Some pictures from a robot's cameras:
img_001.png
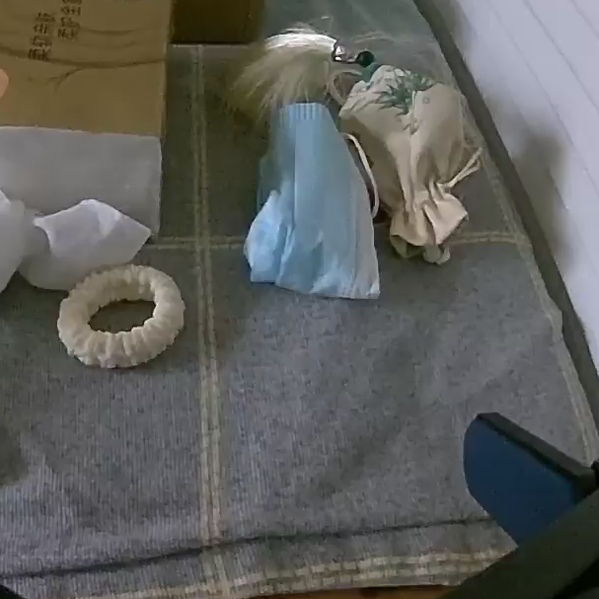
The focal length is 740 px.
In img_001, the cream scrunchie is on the left.
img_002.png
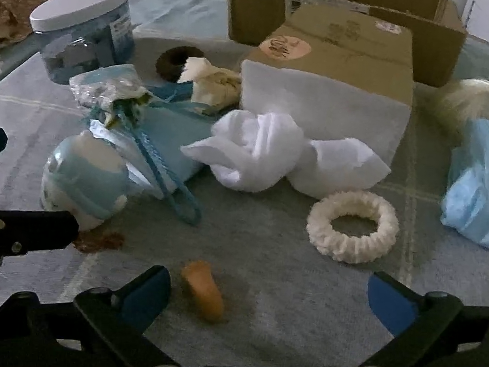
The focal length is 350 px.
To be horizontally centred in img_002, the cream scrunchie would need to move left.
